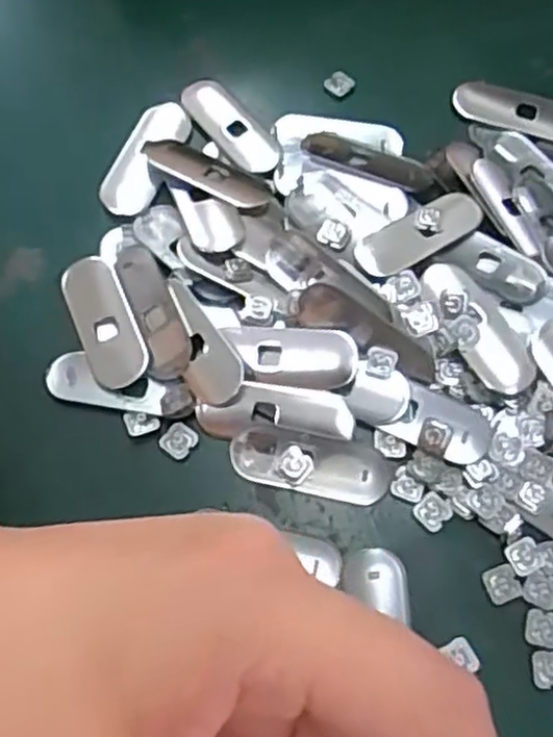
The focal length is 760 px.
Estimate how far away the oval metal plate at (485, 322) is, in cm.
25.1
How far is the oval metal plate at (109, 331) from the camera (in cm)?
25.6
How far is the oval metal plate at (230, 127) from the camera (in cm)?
28.9
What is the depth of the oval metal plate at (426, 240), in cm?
26.7
